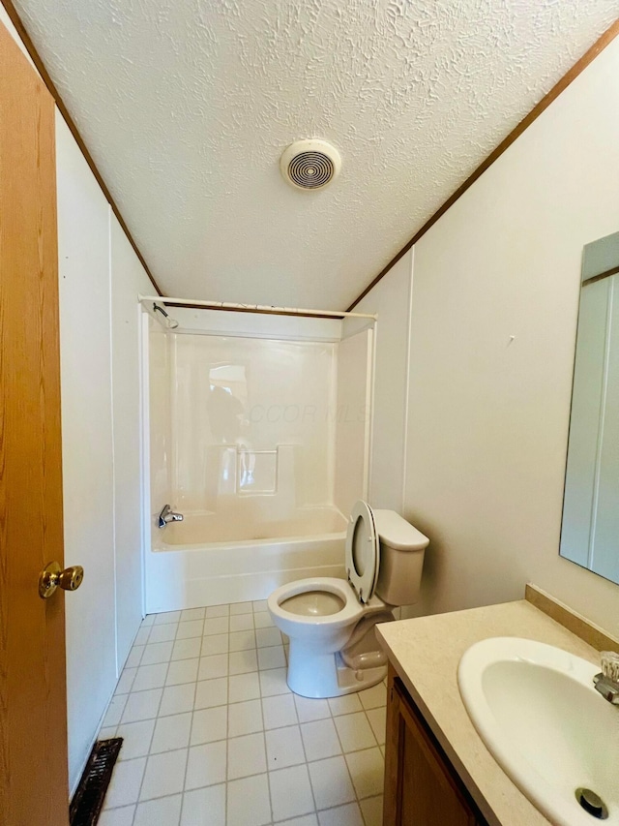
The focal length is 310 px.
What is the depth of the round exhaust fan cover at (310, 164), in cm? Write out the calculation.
Edge pixels: (279, 164), (341, 164)
Real size ~ 23.7 cm
Size in pixels = 341 - 279 = 62 px
Depth = focal length * real size / size in pixels = 310 * 23.7 / 62 = 118.5 cm
